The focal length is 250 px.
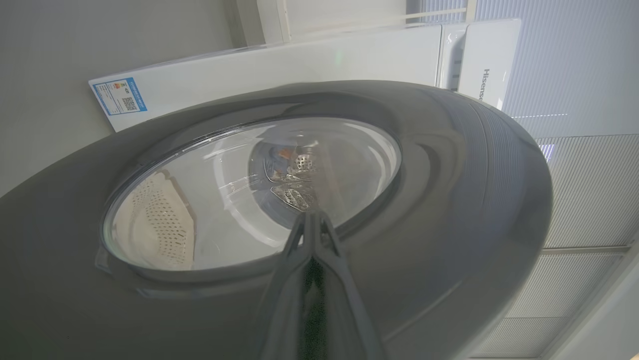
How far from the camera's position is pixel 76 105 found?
0.453m

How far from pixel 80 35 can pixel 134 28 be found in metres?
0.132

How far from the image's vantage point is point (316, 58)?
0.410 metres

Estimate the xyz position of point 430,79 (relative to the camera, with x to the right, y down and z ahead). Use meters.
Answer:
(0.179, -0.152, 0.393)

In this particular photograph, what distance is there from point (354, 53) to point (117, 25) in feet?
1.799

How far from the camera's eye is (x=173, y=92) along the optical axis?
19.03 inches

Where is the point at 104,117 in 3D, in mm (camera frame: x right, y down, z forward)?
(-458, -120, 506)

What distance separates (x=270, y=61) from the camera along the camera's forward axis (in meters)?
0.423

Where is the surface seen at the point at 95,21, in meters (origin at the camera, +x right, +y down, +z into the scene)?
(-0.470, -0.319, 0.485)

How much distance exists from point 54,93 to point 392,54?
598mm

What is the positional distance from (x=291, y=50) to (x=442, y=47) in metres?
0.237

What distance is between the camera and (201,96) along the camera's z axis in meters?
0.475

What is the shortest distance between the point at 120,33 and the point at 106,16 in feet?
0.130

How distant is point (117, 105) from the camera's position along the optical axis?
531mm

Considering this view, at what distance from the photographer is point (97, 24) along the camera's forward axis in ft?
1.602

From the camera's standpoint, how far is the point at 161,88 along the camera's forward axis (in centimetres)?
48.4

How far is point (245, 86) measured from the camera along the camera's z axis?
1.470 ft
